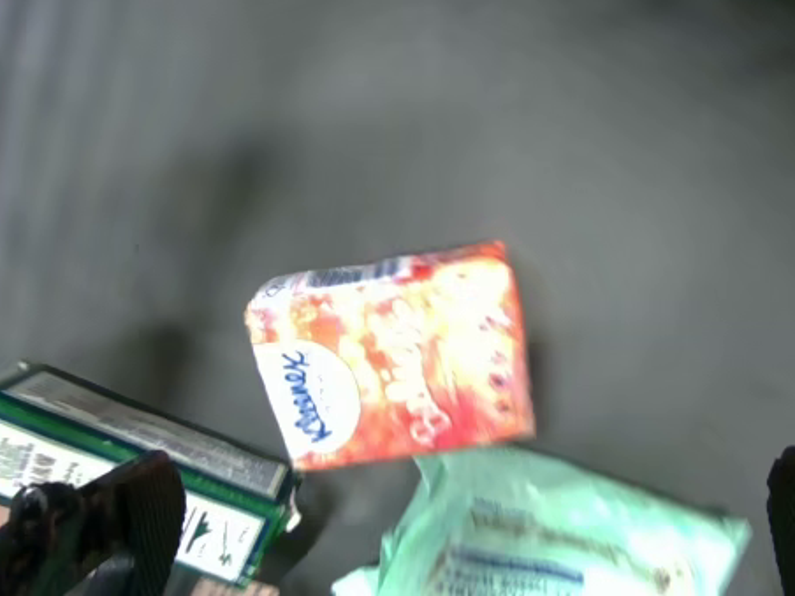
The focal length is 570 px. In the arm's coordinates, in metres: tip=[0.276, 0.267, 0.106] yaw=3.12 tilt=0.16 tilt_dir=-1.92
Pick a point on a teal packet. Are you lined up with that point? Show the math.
Teal packet: pixel (521, 526)
Going straight down, the gripper lands at: (464, 339)
Gap right in the picture ≈ 0.018 m
Gap up in the picture ≈ -0.069 m
Picture right, in the arm's axes = (cos(yaw), sin(yaw)) = (cos(3.12), sin(3.12)) = (-1.000, 0.022)
Picture up, in the arm's axes = (-sin(yaw), cos(yaw)) = (-0.022, -1.000)
Move = gap right * picture right + gap up * picture up = 0.018 * (-1.000, 0.022) + (-0.069) * (-0.022, -1.000) = (-0.016, 0.069) m
Goal = tip + move = (0.276, 0.267) + (-0.016, 0.069) = (0.260, 0.336) m
Distance to move = sqrt((-0.016)^2 + 0.069^2) = 0.071 m
Lined up (within 0.02 m)? 0.071 >= 0.02, so no
